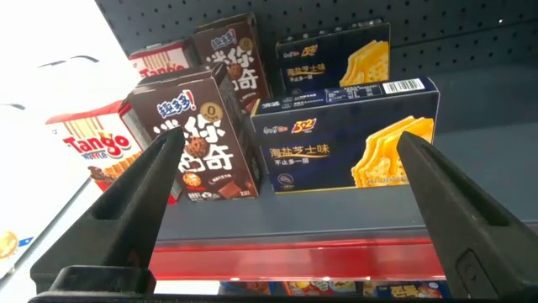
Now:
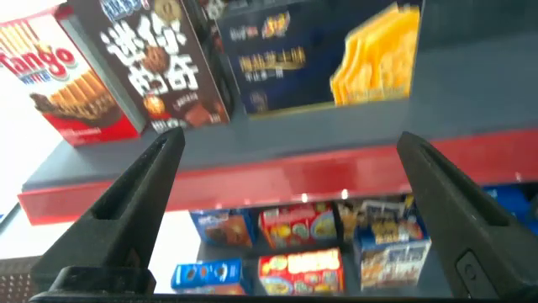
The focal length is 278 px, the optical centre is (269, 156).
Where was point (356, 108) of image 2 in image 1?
[375, 190]
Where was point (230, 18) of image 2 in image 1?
[264, 116]
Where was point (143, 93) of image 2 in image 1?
[183, 170]
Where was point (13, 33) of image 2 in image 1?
[84, 123]
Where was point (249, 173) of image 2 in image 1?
[275, 252]
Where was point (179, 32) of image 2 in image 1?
[219, 127]
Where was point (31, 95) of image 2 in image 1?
[89, 167]
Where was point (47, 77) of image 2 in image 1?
[104, 155]
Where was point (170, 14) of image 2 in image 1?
[213, 114]
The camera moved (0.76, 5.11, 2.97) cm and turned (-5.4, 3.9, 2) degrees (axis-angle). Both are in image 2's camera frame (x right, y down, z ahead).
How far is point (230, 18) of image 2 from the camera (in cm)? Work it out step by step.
In image 1: (264, 116)
Lens distortion: small
With the camera's turn undone = (264, 116) rotated by (5.4, -3.9, -2) degrees = (243, 89)
Parallax in y = 89 - 18 = 71 px
Pixels from centre = 89 - 156 = -67 px
Depth = (focal length · move down - pixels from centre · move ahead) / parallax = (278 · 5.11 - (-67) · 2.97) / 71 = (1420.58 - (-198.99)) / 71 = 1619.57 / 71 = 22.8 cm
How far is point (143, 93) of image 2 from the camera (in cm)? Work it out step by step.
In image 1: (183, 170)
Lens distortion: small
With the camera's turn undone = (183, 170) rotated by (5.4, -3.9, -2) degrees = (162, 147)
Parallax in y = 147 - 93 = 54 px
Pixels from centre = 147 - 156 = -9 px
Depth = (focal length · move down - pixels from centre · move ahead) / parallax = (278 · 5.11 - (-9) · 2.97) / 54 = (1420.58 - (-26.73)) / 54 = 1447.31 / 54 = 26.8 cm
